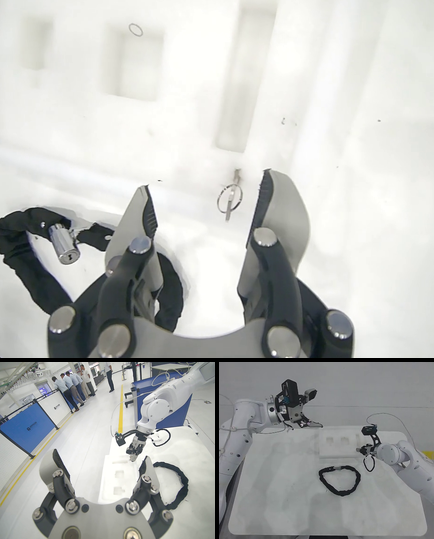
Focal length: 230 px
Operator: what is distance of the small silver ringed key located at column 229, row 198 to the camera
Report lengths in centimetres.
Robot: 16.6
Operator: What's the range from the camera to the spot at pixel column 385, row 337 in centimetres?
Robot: 19.8
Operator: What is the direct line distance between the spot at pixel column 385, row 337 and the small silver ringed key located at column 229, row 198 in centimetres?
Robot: 20.7
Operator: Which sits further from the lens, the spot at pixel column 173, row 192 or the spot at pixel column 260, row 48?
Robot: spot at pixel column 173, row 192
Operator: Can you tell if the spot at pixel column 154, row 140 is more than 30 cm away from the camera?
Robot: No.
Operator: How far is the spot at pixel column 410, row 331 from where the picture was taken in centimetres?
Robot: 19.3
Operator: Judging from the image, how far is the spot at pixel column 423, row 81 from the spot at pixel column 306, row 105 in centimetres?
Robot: 9.7
